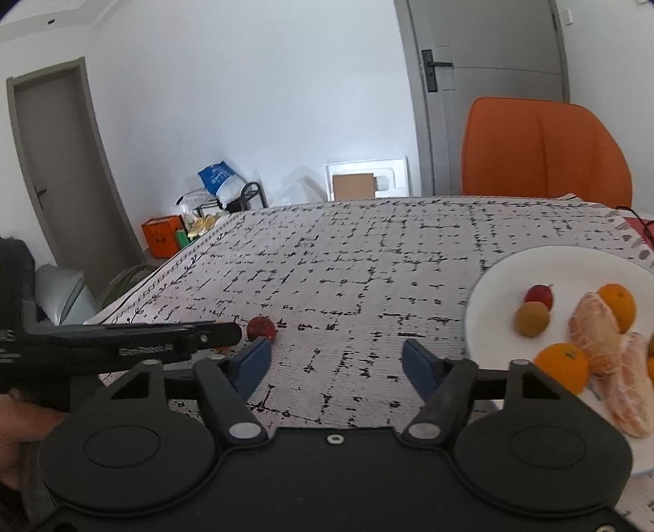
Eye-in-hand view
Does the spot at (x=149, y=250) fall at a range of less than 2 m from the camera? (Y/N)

N

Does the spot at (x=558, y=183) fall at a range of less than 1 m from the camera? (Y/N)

Y

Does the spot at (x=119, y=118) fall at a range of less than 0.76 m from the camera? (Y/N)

N

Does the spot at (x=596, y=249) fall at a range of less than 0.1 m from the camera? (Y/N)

N

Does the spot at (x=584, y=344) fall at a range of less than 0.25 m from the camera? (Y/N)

Y

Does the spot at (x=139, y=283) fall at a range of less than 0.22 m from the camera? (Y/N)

N

